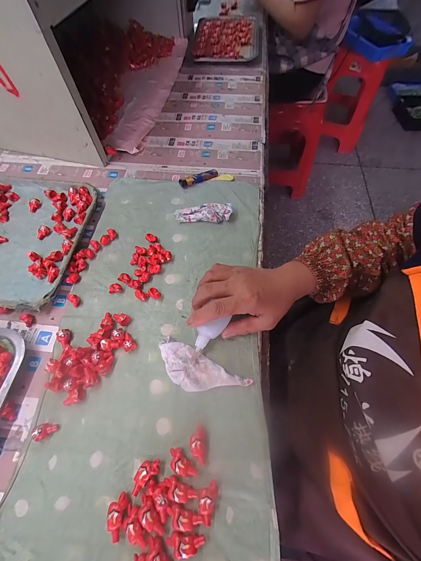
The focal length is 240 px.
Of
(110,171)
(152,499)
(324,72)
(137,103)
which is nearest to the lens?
(152,499)

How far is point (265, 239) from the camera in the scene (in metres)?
1.299

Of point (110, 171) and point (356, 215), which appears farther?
point (356, 215)

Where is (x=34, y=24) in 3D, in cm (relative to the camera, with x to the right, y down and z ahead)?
(-23.5, -34.1, 31.5)

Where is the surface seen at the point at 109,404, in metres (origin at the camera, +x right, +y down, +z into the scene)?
(-0.131, 0.161, 0.306)

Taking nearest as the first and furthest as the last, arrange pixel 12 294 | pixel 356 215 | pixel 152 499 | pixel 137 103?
1. pixel 152 499
2. pixel 12 294
3. pixel 137 103
4. pixel 356 215

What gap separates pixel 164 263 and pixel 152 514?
314mm

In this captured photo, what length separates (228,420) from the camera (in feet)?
0.980

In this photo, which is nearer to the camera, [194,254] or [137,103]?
[194,254]

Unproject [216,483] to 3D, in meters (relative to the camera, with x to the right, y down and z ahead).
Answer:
(0.006, 0.227, 0.264)

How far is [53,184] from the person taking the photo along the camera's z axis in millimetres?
462

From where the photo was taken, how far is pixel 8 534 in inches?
9.85

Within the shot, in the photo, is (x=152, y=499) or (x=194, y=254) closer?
(x=152, y=499)

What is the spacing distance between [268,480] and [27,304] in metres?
0.394

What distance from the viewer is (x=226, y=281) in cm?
32.3

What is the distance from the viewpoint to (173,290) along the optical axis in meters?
0.379

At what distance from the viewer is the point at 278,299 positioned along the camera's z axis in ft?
1.045

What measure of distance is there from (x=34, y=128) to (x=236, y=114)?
43.6 cm

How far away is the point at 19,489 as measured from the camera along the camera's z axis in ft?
0.881

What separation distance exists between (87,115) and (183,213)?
25.0 cm

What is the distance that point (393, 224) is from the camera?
1.161 feet

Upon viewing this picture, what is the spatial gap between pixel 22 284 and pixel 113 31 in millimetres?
799

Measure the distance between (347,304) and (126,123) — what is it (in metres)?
0.611
